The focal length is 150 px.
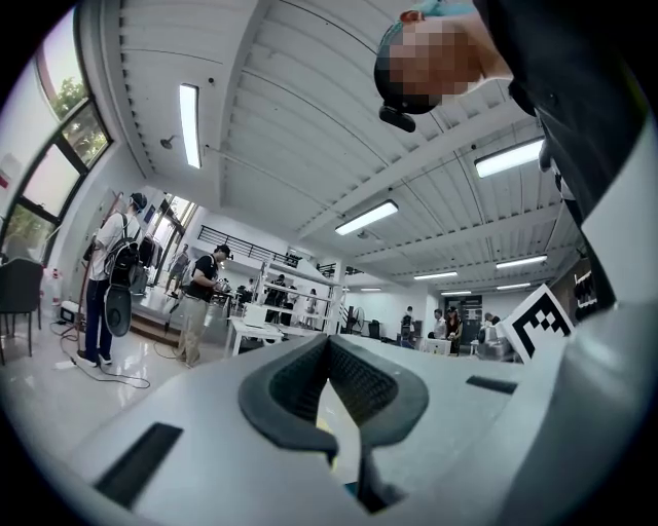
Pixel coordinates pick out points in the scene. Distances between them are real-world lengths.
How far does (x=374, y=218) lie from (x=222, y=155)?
226.8cm

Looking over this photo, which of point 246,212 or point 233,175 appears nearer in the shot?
point 233,175

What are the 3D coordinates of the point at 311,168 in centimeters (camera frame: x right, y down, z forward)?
(-20.2, -124.3, 194.5)

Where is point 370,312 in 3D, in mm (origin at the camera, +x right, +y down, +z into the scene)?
(1696, 2030, 5560)

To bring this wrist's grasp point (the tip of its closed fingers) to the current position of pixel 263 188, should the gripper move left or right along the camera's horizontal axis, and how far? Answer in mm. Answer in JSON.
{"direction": "left", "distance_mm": 1085}

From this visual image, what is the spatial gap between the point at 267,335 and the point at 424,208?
291.6 cm

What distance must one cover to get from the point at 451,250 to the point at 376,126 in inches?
129.25

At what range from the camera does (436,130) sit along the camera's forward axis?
1086 mm

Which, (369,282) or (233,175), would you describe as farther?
(369,282)

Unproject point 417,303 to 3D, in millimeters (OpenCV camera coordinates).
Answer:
(3066, 1478, 4612)

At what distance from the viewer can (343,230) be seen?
2640 mm

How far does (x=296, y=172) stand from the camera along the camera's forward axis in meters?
2.031

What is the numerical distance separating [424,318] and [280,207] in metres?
5.245

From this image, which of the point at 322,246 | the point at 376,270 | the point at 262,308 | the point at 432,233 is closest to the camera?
the point at 262,308

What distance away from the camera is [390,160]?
159.1 centimetres

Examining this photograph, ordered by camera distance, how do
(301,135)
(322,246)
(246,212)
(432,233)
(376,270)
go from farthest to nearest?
(376,270)
(322,246)
(246,212)
(432,233)
(301,135)

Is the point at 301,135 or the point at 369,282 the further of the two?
the point at 369,282

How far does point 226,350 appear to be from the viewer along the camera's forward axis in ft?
6.664

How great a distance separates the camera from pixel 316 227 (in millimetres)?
3094

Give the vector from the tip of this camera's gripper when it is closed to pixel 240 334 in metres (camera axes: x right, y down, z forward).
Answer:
(-0.992, 0.812, 1.438)

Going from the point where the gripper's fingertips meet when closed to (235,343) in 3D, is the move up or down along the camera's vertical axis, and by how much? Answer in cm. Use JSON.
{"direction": "down", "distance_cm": 92.2}

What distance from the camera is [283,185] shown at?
2.294 meters

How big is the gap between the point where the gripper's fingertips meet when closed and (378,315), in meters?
5.853

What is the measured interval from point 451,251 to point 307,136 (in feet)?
12.551

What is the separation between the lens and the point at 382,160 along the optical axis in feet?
5.290

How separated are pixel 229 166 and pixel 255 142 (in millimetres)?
756

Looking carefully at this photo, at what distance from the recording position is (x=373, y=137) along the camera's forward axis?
1362mm
